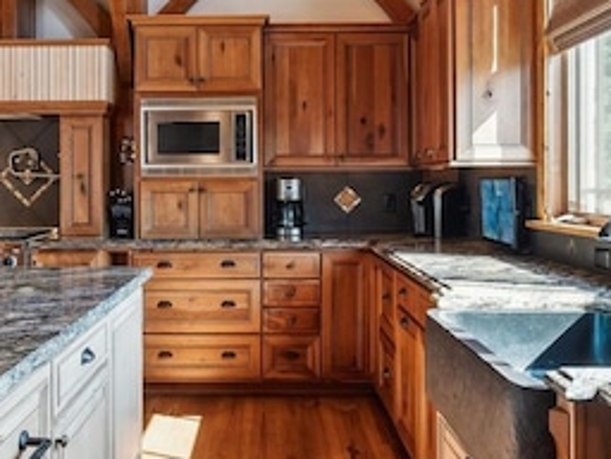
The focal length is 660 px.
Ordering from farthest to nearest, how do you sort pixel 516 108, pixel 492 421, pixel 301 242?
pixel 301 242 > pixel 516 108 > pixel 492 421

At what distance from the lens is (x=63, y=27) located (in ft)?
14.7

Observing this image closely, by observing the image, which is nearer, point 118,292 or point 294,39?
point 118,292

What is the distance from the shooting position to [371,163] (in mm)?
4380

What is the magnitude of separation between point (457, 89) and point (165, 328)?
2.16m

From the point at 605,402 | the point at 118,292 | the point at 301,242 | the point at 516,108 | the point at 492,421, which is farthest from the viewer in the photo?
the point at 301,242

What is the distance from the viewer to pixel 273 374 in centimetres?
403

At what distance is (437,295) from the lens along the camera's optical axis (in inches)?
89.8

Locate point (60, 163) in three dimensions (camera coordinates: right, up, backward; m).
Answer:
(-1.61, 0.44, -4.15)

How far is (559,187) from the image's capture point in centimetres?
322

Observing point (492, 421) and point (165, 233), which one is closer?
point (492, 421)

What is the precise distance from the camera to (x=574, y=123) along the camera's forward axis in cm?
313

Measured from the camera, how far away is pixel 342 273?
4019 millimetres

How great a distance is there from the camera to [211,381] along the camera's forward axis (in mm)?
4011

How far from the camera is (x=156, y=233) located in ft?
13.6

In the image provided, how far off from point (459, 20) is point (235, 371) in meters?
2.35

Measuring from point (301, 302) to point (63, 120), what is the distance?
192cm

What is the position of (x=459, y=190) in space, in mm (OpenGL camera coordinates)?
(955, 270, -4274)

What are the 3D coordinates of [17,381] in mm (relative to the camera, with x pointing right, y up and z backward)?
(-568, -293, -1270)

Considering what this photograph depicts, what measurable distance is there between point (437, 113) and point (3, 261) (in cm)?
265

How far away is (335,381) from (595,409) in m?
2.83

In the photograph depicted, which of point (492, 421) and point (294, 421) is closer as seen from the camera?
point (492, 421)

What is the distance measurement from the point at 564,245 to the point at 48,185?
335 cm
